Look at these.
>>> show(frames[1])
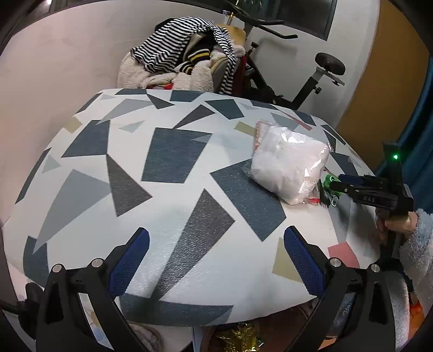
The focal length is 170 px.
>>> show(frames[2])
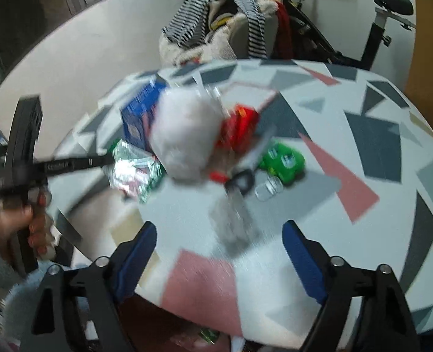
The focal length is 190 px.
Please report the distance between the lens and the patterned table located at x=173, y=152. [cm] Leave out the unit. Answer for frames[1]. 27.5
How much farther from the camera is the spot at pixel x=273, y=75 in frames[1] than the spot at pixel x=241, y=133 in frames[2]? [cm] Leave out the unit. 88.8
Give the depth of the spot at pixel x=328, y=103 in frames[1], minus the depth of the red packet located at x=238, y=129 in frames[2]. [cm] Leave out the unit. 73.2
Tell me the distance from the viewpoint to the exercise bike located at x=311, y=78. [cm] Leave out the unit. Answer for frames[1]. 75.6
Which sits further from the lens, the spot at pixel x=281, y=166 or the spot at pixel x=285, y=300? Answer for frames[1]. spot at pixel x=281, y=166
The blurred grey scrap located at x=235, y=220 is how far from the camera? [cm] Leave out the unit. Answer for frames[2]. 18.0
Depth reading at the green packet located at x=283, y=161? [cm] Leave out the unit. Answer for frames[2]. 18.8
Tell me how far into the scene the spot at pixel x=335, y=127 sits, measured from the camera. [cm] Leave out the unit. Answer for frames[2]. 23.0
